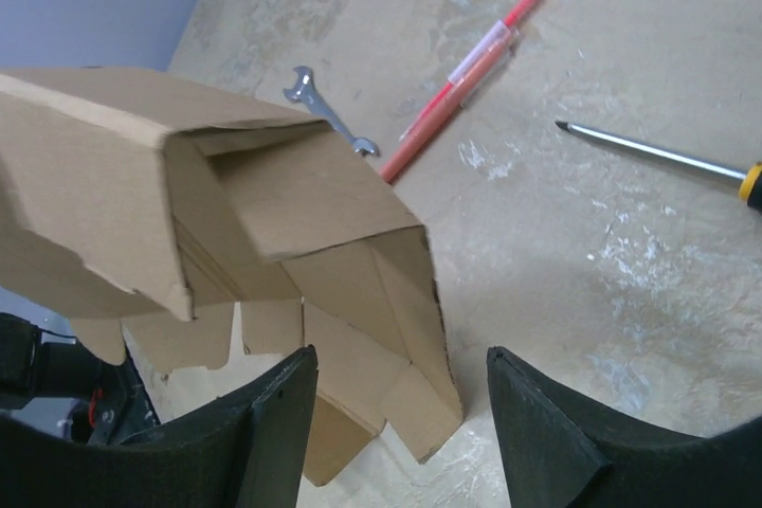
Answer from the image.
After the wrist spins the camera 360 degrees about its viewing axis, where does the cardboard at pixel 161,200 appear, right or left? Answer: left
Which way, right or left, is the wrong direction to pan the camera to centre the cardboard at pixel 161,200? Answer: right
